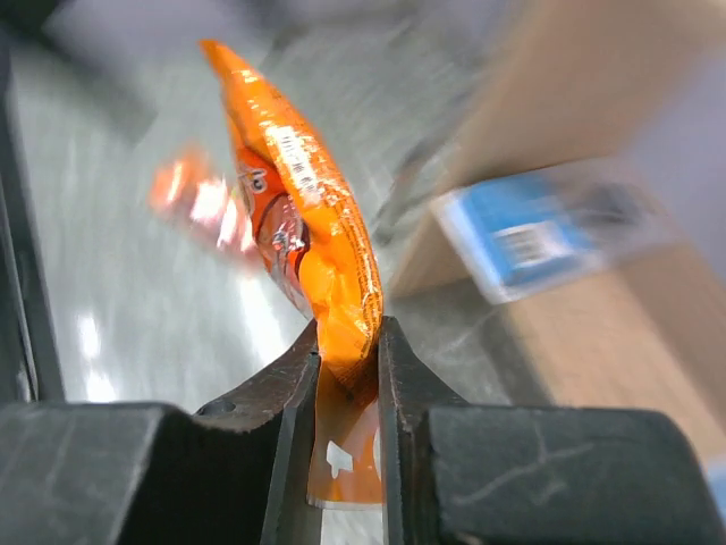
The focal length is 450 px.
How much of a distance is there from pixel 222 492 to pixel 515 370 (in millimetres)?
534

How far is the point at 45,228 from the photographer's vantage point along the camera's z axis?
52.5 centimetres

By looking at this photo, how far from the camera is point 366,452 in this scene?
0.394 ft

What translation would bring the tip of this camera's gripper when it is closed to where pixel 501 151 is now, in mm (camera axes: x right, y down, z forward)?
(109, -112, 203)

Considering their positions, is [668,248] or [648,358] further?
[668,248]

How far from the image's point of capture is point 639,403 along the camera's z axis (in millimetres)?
304

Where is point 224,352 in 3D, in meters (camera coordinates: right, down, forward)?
(-0.162, 0.090, 0.487)

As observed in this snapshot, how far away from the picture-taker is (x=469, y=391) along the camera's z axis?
0.51 m

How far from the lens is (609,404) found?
0.30m

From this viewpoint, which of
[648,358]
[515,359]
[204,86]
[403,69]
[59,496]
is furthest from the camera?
[403,69]

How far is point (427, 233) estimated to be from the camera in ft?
1.41

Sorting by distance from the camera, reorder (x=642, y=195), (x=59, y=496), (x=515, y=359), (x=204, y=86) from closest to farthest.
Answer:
(x=59, y=496) → (x=642, y=195) → (x=515, y=359) → (x=204, y=86)

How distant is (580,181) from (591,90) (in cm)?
9.2

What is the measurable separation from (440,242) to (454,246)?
0.03m

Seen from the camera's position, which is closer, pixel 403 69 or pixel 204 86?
pixel 204 86

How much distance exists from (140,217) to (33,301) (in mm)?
147

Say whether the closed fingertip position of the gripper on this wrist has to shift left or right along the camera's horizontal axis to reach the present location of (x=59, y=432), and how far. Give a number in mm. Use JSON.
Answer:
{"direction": "left", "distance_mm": 18}

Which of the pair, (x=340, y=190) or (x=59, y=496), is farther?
(x=340, y=190)

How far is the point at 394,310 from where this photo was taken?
0.55 m

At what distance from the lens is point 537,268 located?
32.4cm

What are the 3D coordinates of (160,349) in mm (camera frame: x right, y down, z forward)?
(-227, 85, 478)

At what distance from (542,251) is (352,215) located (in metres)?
0.24

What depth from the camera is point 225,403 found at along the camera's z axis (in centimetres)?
7.7

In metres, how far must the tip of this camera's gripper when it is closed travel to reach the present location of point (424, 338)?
0.40

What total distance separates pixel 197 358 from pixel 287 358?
418mm

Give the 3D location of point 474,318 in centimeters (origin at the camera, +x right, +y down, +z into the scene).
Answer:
(13.0, 6.1, 56.3)

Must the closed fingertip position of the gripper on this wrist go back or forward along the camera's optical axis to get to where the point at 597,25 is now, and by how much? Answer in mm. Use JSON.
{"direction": "forward", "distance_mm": 119}
